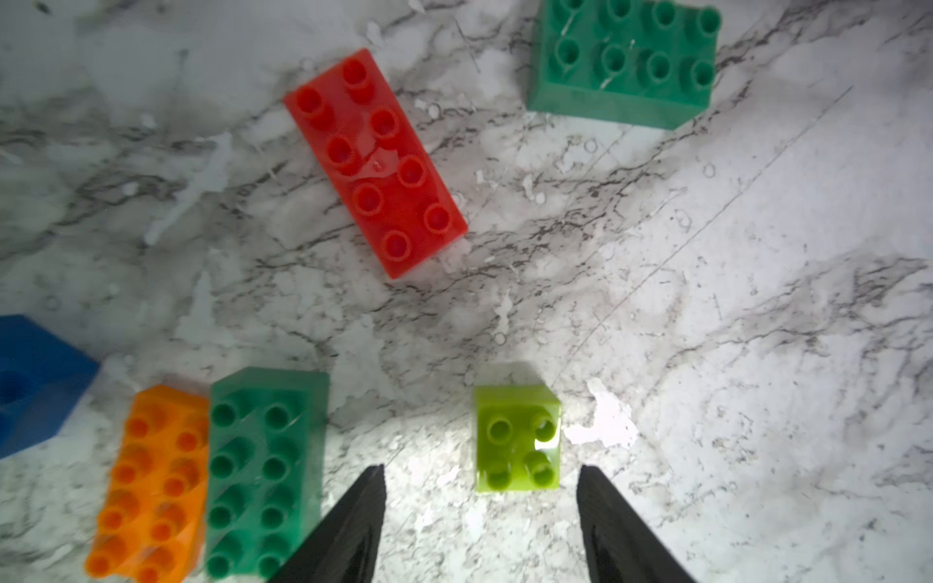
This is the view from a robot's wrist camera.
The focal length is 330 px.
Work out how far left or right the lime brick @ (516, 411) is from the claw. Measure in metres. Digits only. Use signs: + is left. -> -0.014
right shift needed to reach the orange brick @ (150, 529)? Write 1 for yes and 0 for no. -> 0
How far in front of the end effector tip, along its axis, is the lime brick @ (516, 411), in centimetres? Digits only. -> 2.1
